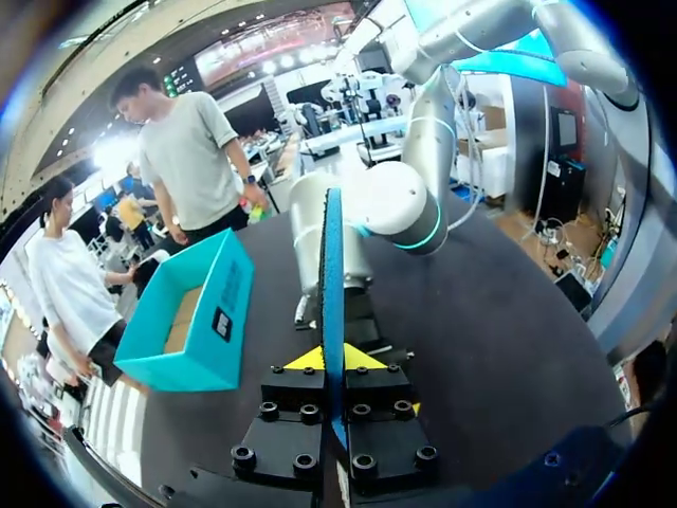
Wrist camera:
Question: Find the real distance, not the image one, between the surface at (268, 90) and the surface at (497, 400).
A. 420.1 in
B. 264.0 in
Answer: B

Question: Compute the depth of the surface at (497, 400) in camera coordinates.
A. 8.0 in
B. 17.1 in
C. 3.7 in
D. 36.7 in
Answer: A

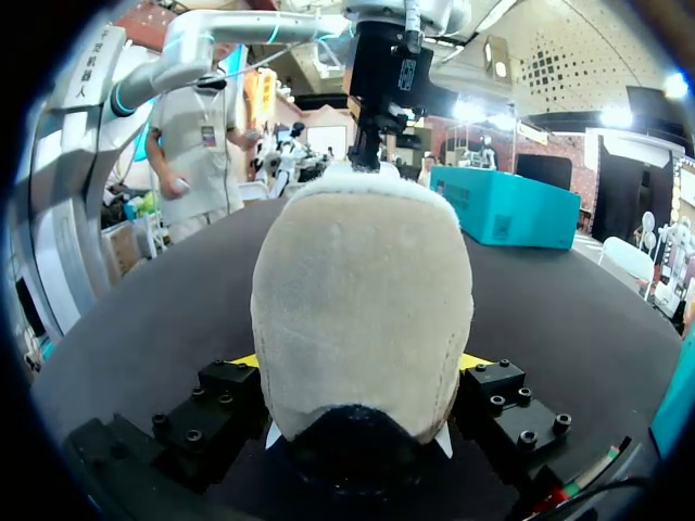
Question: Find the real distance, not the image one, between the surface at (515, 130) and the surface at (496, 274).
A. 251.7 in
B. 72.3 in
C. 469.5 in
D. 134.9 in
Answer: A

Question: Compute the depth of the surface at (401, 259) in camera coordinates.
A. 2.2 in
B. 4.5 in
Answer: A

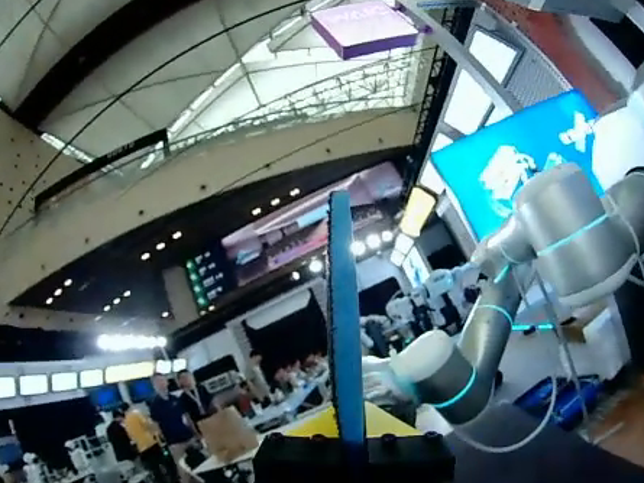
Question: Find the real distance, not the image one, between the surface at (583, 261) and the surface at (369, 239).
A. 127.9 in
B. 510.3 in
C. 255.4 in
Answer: C

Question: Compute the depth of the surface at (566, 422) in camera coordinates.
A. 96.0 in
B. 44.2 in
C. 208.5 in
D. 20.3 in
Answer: B

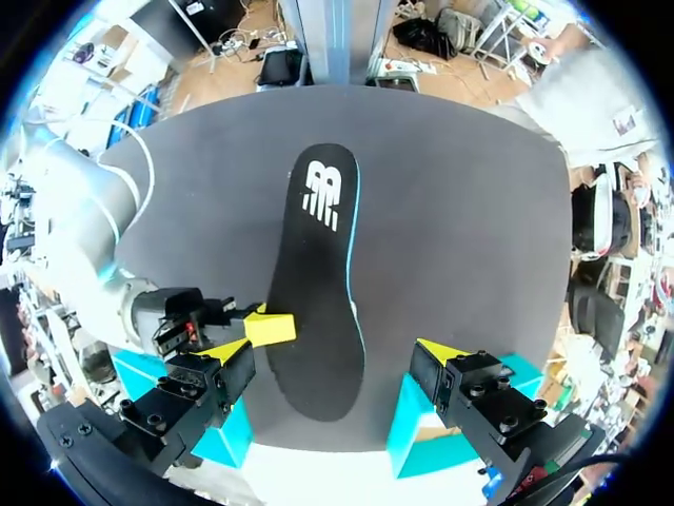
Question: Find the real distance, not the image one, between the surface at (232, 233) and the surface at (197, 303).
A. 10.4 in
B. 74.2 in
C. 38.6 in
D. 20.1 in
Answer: A

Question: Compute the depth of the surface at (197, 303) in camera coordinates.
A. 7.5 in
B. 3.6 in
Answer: A

